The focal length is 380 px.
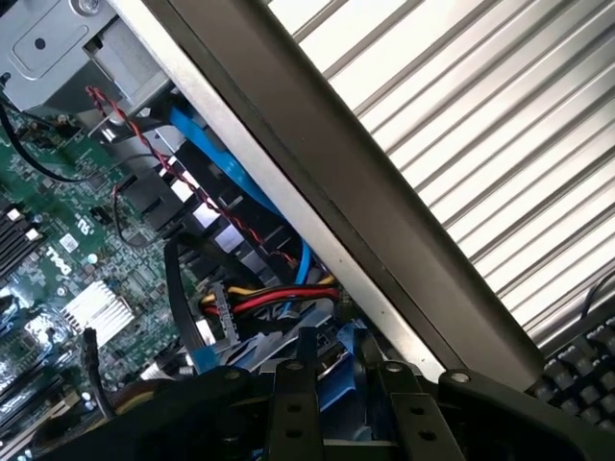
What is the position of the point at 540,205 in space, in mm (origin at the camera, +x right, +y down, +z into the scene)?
(200, -25, 322)

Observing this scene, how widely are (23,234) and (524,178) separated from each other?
1.379 ft

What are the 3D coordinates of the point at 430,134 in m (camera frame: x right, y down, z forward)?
(0.104, -0.084, 0.318)

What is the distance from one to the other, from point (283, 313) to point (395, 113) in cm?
19.8

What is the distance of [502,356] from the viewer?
0.534 ft

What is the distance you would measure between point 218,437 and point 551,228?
0.333 metres

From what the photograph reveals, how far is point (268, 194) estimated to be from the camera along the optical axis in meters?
0.155

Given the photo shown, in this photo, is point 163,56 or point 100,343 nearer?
point 163,56

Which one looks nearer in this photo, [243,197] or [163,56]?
[163,56]

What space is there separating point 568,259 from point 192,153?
0.322 m

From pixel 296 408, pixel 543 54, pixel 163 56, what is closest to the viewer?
pixel 296 408

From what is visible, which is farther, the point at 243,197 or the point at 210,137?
the point at 243,197

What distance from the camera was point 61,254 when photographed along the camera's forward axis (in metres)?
0.317

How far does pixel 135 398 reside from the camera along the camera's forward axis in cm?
25.2

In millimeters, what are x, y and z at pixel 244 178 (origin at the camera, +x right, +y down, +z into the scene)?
(-26, -24, 160)

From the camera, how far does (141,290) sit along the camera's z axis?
320 mm

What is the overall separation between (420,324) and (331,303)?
4.7 centimetres

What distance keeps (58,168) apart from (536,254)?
16.23 inches

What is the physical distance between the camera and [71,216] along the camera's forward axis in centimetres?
31.2

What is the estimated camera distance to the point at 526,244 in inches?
12.91

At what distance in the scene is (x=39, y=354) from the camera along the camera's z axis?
0.329 metres

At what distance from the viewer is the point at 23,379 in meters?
0.328

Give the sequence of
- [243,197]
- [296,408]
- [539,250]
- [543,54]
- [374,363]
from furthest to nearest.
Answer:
[539,250] > [543,54] > [243,197] > [374,363] > [296,408]
